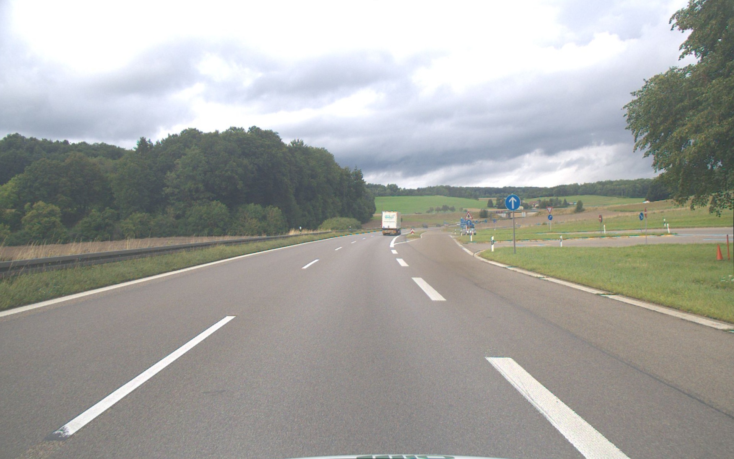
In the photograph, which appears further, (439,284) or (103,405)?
(439,284)

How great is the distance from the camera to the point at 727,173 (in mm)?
21422

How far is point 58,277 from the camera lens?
43.7 ft

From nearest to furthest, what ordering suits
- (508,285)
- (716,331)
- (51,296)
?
(716,331) < (51,296) < (508,285)

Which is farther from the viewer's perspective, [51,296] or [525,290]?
[525,290]

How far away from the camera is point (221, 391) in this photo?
18.4 feet

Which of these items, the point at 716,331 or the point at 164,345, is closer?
the point at 164,345

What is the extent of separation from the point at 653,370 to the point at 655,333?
7.88 ft

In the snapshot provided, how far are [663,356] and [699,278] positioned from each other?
9.29 m

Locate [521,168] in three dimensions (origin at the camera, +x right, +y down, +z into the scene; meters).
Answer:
(7.27, -2.65, 30.15)

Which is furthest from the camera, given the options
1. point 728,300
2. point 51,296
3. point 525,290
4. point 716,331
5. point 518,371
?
point 525,290

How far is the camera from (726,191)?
79.0 ft

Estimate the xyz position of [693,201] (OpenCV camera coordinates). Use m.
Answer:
(11.87, -0.87, 22.85)

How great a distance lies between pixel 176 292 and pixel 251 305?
9.71ft

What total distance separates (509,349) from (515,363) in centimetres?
84

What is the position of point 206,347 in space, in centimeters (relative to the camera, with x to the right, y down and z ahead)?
(-205, 144, 762)

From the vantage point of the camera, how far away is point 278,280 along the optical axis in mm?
17211

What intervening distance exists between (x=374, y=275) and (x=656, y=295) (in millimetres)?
8838

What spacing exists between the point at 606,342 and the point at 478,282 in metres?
8.97

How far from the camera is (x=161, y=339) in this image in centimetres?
807

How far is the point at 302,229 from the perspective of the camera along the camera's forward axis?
58700 millimetres

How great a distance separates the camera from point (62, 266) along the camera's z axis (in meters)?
14.0

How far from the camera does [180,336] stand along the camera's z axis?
8.37 m
